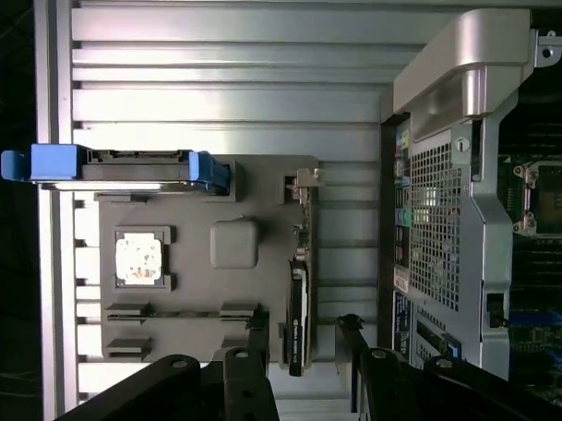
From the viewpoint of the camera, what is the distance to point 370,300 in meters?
0.37

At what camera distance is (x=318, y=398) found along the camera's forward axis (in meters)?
0.37

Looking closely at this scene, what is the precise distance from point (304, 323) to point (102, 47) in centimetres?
33.3

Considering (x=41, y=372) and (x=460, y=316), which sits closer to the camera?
(x=460, y=316)

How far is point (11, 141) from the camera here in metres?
1.20

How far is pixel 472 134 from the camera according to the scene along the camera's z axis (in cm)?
21.8

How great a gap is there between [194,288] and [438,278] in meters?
0.23

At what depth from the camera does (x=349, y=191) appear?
36.7cm

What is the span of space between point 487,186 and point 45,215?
39.3 cm

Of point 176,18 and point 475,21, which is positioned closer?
point 475,21

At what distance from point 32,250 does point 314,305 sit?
121.1cm

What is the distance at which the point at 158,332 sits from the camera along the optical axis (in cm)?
36.3

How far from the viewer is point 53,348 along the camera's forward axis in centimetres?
36.8

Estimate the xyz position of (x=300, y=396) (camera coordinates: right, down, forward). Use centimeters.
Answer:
(2.0, 19.3, 37.2)

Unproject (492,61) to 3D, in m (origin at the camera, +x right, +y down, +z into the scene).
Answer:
(0.117, -0.082, 0.200)

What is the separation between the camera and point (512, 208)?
351 mm

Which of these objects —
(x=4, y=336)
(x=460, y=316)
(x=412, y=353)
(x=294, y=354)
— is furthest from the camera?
(x=4, y=336)

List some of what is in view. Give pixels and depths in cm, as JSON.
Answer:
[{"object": "gpu", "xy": [299, 310], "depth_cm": 28.9}]
